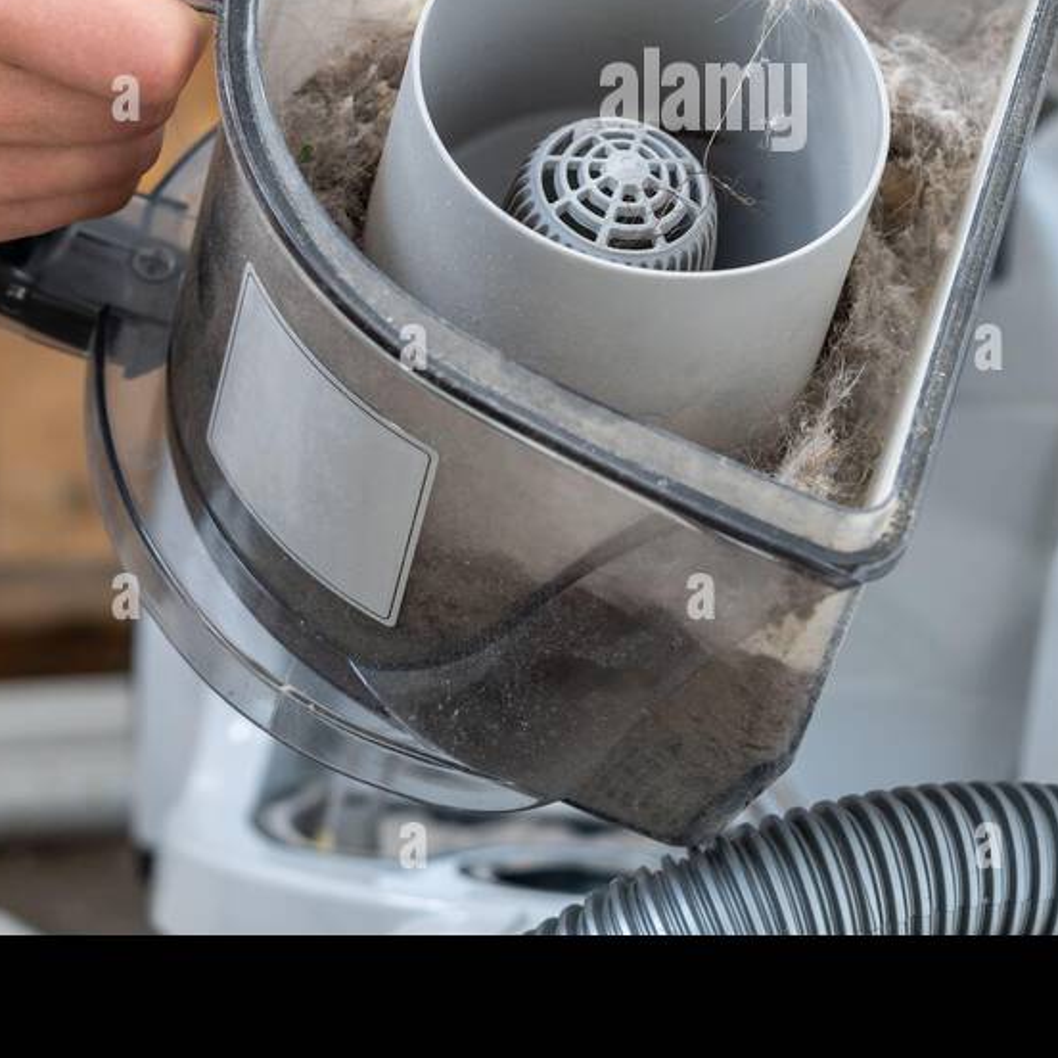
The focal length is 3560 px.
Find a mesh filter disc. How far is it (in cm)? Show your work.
Position in the image: (620, 194)
Opposite edges: (522, 163), (719, 227)
Size in the image = √((719 − 522)² + (227 − 163)²) = 207 px
Real size ≈ 4.6 cm
Depth = focal length × real size / size in the image = 3560 × 4.6 / 207 = 79.1 cm
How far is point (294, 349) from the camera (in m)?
0.775
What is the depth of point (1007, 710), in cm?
107.0
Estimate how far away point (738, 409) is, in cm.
79.5
